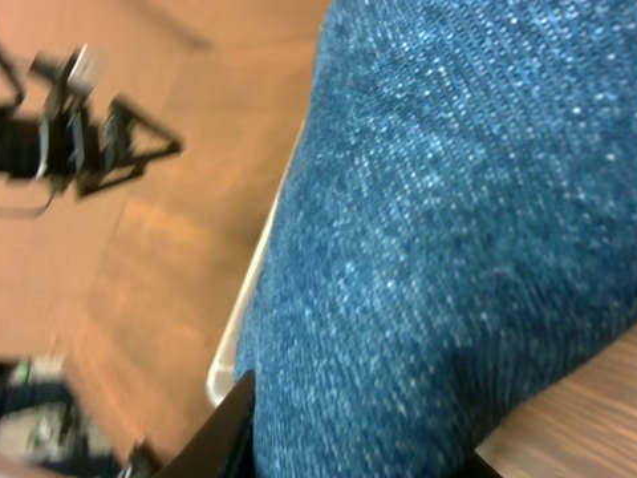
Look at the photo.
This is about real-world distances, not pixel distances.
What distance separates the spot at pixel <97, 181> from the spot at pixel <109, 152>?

7.5cm

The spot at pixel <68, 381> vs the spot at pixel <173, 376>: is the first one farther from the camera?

Yep

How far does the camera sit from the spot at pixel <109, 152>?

39.8cm

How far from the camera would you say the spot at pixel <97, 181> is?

45.8cm

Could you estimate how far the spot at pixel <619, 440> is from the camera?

34.3cm

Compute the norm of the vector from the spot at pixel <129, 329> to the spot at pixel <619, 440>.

80.1cm

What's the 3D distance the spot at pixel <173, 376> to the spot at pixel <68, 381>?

38.9cm

